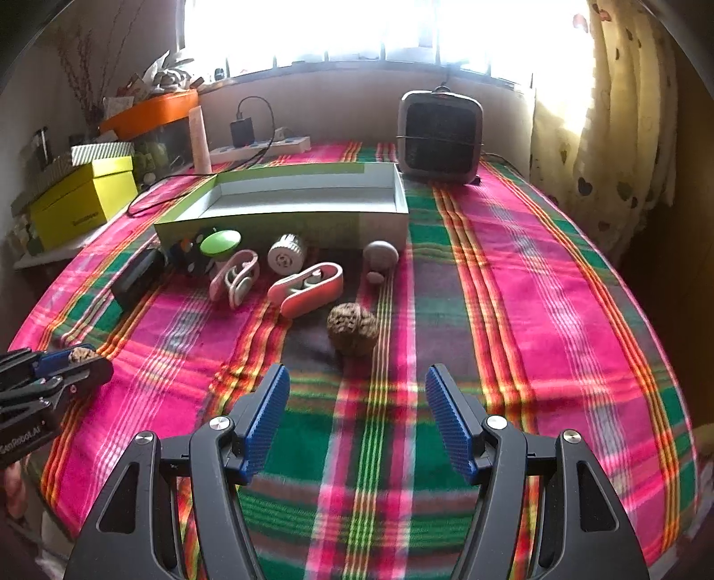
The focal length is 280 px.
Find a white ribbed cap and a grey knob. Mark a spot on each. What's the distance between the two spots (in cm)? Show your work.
White ribbed cap: at (286, 253), depth ≈ 18.8 cm
Grey knob: at (380, 255), depth ≈ 19.0 cm
Gap in the image plane ≈ 6.6 cm
Depth gap = 19.0 − 18.8 = 0.2 cm
Straight-line distance = √(gap in the image plane² + depth gap²) = √(6.6² + 0.2²) = 6.6 cm
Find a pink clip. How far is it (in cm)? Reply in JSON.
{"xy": [308, 287], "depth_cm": 16.6}
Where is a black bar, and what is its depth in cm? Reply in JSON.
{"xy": [136, 279], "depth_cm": 17.9}
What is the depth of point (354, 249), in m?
0.22
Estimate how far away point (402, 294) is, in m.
0.18
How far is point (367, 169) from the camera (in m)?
0.30
